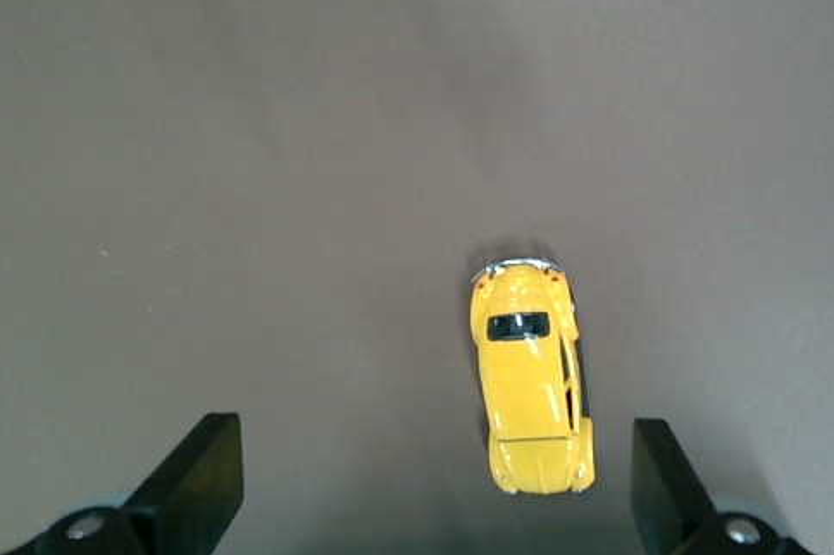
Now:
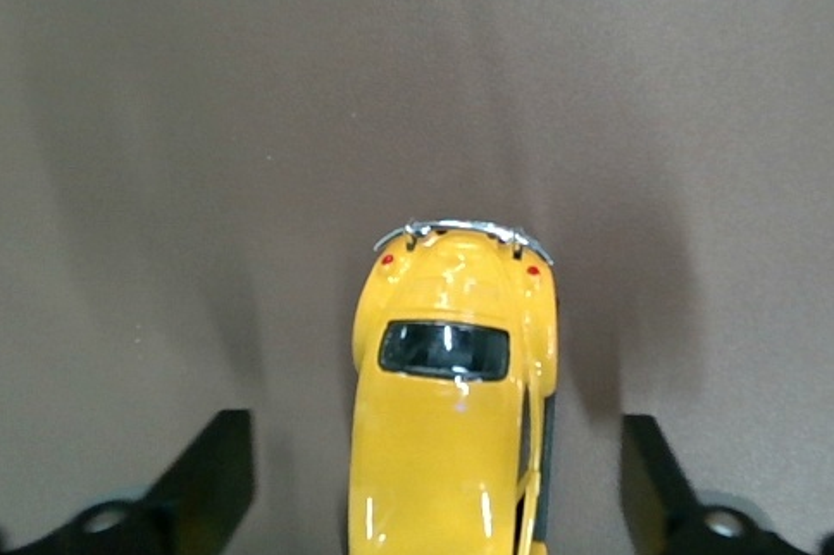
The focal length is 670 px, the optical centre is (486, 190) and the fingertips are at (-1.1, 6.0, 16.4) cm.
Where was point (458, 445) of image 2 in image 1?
[533, 371]
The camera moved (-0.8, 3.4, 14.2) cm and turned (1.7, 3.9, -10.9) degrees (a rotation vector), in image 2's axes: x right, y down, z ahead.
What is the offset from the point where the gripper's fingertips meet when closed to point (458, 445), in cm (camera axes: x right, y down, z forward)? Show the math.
Same point in image 1: (533, 371)
Lens distortion: small
Corrected for the turn = (533, 371) rotated by (-1.7, -3.9, 10.9) degrees = (451, 394)
Disparity in y = 394 - 445 = -51 px
Pixels from centre = 394 - 190 = 204 px
Depth = (focal length · move down - pixels from centre · move ahead) / disparity = (670 · 3.4 - 204 · 14.2) / (-51) = (2278 - 2896.8) / (-51) = -618.8 / (-51) = 12.1 cm
Right of the camera = (x - centre x) · depth / focal length = (458 - 486) · 12.1 / 670 = -0.5 cm
Down from the camera = (y - centre y) · depth / focal length = (445 - 190) · 12.1 / 670 = 4.6 cm
From the fingertips = (right, down, depth) - fingertips = (-0.5, 4.6, 12.1) - (-1.1, 6.0, 16.4) = (0.6, -1.4, -4.3) cm
Is that point where the fingertips would close? maybe
